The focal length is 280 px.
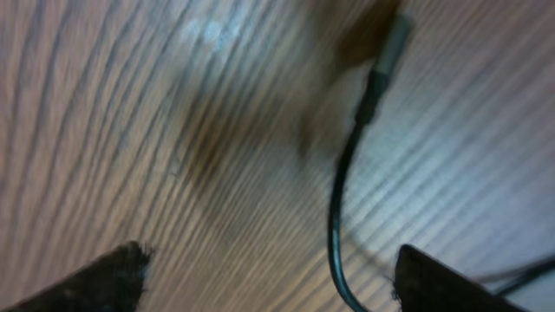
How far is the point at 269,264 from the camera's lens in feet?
0.500

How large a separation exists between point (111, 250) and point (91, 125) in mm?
73

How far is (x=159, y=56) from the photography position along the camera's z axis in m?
0.106

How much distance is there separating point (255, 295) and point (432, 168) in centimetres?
11.9

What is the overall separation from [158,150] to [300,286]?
107 mm

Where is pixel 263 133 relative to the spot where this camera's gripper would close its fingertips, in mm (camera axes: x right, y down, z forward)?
(-5, -44, 24)

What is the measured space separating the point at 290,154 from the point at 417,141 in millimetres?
54

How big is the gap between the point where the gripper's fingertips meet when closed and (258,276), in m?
0.071

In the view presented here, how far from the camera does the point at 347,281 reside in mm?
155

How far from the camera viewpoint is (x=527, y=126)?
11.2cm

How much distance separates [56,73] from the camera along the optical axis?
111 mm

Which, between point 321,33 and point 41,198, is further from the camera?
point 41,198

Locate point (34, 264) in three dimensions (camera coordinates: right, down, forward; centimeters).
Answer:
(-14.0, 6.4, 16.2)

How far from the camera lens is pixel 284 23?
0.326 ft

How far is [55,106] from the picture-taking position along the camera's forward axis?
0.385ft

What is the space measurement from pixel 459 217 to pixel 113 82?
0.165 meters

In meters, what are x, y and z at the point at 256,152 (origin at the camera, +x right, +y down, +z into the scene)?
(-0.008, -0.001, 0.123)

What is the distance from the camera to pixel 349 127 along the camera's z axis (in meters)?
0.116

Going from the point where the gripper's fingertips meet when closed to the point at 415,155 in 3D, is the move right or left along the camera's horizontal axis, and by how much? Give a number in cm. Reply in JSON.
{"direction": "right", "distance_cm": 6.0}

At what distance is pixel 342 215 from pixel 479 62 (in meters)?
0.083

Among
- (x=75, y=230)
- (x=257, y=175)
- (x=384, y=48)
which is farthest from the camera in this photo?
(x=75, y=230)

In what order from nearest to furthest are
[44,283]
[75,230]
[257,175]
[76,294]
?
1. [76,294]
2. [257,175]
3. [75,230]
4. [44,283]

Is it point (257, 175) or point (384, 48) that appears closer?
point (384, 48)

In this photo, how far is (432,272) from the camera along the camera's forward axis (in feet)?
0.244

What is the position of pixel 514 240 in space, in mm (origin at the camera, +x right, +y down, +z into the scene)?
(118, 42, 137)

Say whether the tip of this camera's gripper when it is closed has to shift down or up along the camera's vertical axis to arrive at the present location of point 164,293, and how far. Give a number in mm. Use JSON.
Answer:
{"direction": "down", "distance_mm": 49}

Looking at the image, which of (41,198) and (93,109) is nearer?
(93,109)
